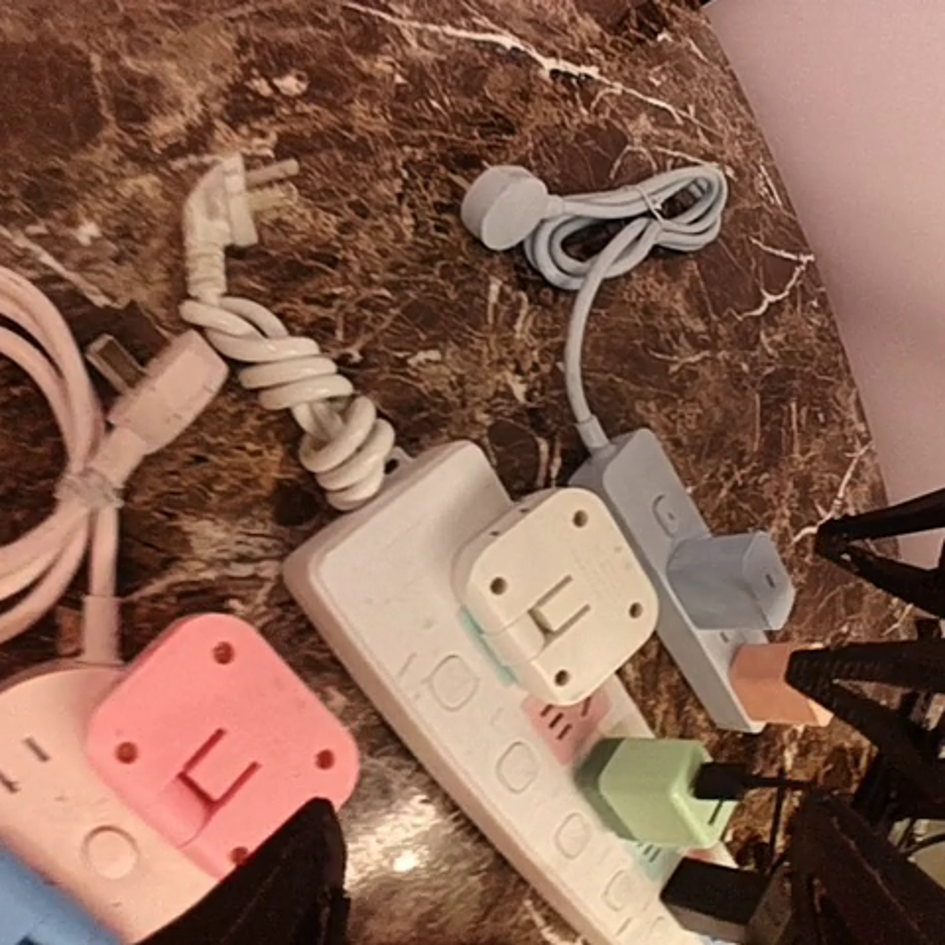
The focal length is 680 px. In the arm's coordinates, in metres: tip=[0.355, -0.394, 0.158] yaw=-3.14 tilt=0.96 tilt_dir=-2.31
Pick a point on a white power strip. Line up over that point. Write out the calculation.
White power strip: pixel (371, 579)
Going straight down, the gripper lands at: (570, 832)
Gap right in the image ≈ 0.025 m, after correcting for the viewing angle (in raw pixels, the point is left of the landing spot)
Gap up in the image ≈ 0.047 m
Image right, in the arm's axes = (cos(yaw), sin(yaw)) = (cos(-3.14), sin(-3.14)) = (-1.000, -0.002)
Image up, in the arm's axes = (-sin(yaw), cos(yaw)) = (0.002, -1.000)
Move = gap right × image right + gap up × image up = 0.025 × (-1.000, -0.002) + 0.047 × (0.002, -1.000) = (-0.025, -0.047) m
Goal = tip + move = (0.355, -0.394) + (-0.025, -0.047) = (0.330, -0.441) m
Distance to move = √((-0.025)² + (-0.047)²) = 0.053 m
Already lined up (within 0.02 m)? 0.053 ≥ 0.02, so no
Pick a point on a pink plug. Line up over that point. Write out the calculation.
Pink plug: pixel (209, 739)
Going straight down, the gripper lands at: (570, 832)
Gap right in the image ≈ -0.028 m
Gap up in the image ≈ 0.002 m
Image right, in the arm's axes = (cos(yaw), sin(yaw)) = (cos(-3.14), sin(-3.14)) = (-1.000, -0.002)
Image up, in the arm's axes = (-sin(yaw), cos(yaw)) = (0.002, -1.000)
Move = gap right × image right + gap up × image up = -0.028 × (-1.000, -0.002) + 0.002 × (0.002, -1.000) = (0.028, -0.002) m
Goal = tip + move = (0.355, -0.394) + (0.028, -0.002) = (0.383, -0.396) m
Distance to move = √(0.028² + (-0.002)²) = 0.028 m
Already lined up (within 0.02 m)? 0.028 ≥ 0.02, so no
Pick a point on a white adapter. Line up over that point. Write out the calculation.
White adapter: pixel (556, 589)
Going straight down, the gripper lands at: (570, 832)
Gap right in the image ≈ 0.081 m, after correcting for the viewing angle (in raw pixels, the point is left of the landing spot)
Gap up in the image ≈ 0.045 m
Image right, in the arm's axes = (cos(yaw), sin(yaw)) = (cos(-3.14), sin(-3.14)) = (-1.000, -0.002)
Image up, in the arm's axes = (-sin(yaw), cos(yaw)) = (0.002, -1.000)
Move = gap right × image right + gap up × image up = 0.081 × (-1.000, -0.002) + 0.045 × (0.002, -1.000) = (-0.081, -0.045) m
Goal = tip + move = (0.355, -0.394) + (-0.081, -0.045) = (0.274, -0.439) m
Distance to move = √((-0.081)² + (-0.045)²) = 0.093 m
Already lined up (within 0.02 m)? 0.093 ≥ 0.02, so no
